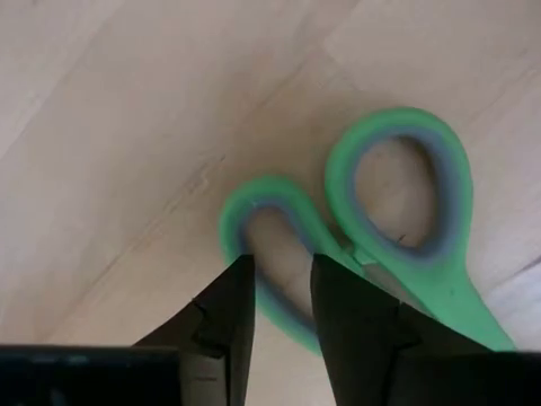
- depth reading for pixel (493, 126): 4.1 in.
- pixel (188, 146) depth value: 4.0 in.
- lens-to-pixel (275, 250) distance: 4.3 in.
- camera range to pixel (3, 194): 4.0 in.
- pixel (499, 205) camera distance: 4.3 in.
- distance from camera to pixel (154, 81): 3.8 in.
